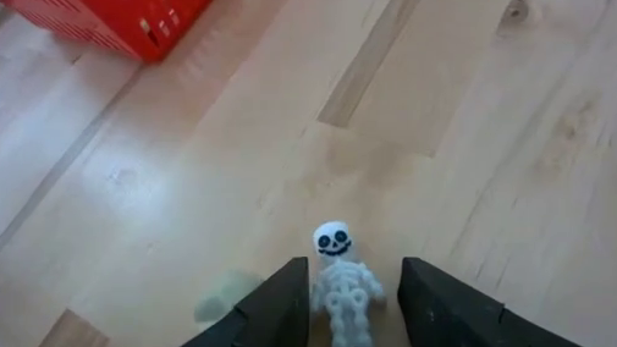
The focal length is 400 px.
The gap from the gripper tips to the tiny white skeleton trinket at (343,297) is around 13 mm.
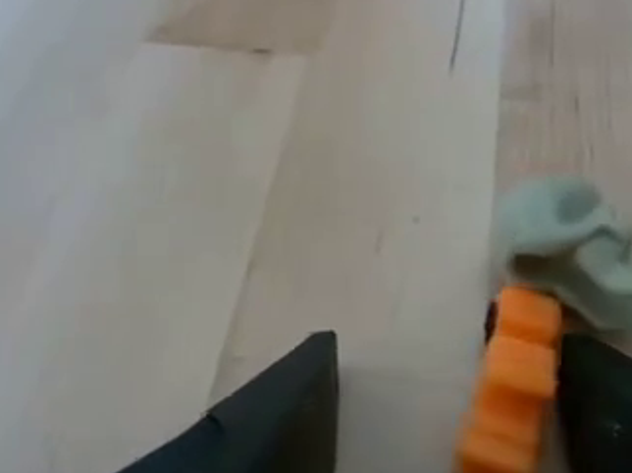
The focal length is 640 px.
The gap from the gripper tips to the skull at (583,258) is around 28 mm.
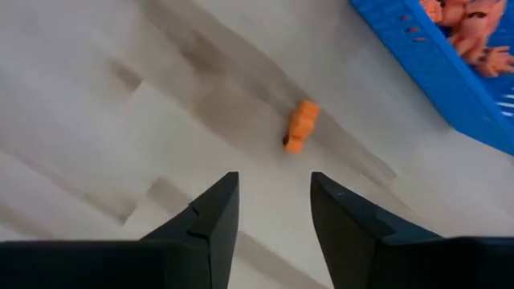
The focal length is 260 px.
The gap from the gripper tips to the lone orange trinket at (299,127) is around 62 mm.
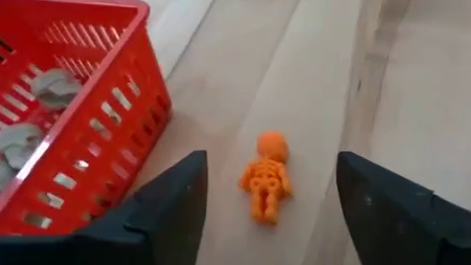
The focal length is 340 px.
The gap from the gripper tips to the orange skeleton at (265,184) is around 19 mm.
